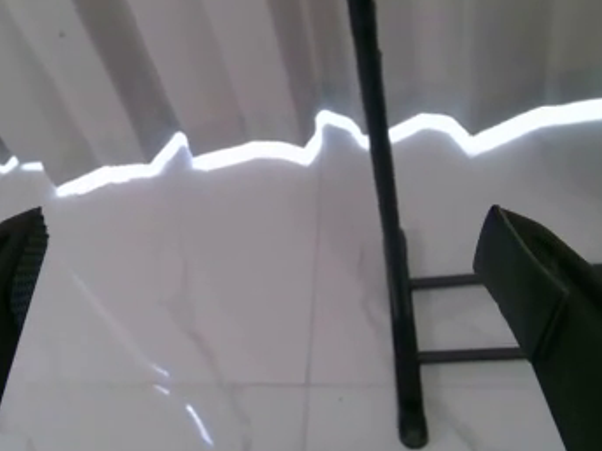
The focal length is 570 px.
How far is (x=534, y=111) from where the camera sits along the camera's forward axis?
1.133 meters

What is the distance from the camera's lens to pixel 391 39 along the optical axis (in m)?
1.049

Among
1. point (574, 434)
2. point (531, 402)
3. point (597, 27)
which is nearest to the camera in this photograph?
point (574, 434)

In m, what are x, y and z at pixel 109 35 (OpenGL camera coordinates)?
(-0.363, 0.361, -1.045)

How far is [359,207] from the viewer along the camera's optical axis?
108.6 cm

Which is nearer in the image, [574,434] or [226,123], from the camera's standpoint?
[574,434]

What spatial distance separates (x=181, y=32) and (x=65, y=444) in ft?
2.469

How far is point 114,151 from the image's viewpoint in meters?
1.221

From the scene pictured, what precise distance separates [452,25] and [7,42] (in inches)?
32.44

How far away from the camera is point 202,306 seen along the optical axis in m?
1.003

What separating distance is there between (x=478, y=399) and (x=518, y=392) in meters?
0.054

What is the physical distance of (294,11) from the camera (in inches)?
40.51

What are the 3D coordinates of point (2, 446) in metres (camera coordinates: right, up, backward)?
(-0.498, -0.372, -0.880)

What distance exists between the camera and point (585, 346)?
0.168 metres

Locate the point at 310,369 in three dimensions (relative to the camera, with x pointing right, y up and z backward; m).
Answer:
(0.013, -0.226, -0.897)

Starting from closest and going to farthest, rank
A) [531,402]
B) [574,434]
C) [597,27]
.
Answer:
[574,434] < [531,402] < [597,27]

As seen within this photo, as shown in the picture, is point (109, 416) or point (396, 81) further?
point (396, 81)

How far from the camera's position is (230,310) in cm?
99.1

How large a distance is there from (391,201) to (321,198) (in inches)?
15.98

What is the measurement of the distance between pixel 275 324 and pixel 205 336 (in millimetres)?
123

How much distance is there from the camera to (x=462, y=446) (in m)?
0.794

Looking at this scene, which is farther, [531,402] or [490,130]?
[490,130]

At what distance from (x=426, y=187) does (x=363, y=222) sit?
134 millimetres
